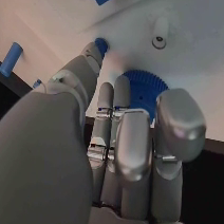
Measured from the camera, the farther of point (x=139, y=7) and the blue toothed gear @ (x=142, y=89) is the blue toothed gear @ (x=142, y=89).
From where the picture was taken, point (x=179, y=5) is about 8.4 cm away.
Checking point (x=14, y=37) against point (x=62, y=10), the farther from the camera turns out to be point (x=14, y=37).
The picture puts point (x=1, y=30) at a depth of 15.0 cm.
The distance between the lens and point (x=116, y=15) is 10.6 cm.
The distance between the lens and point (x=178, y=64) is 12.0 cm.
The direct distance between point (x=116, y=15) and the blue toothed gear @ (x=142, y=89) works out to 5.9 cm.
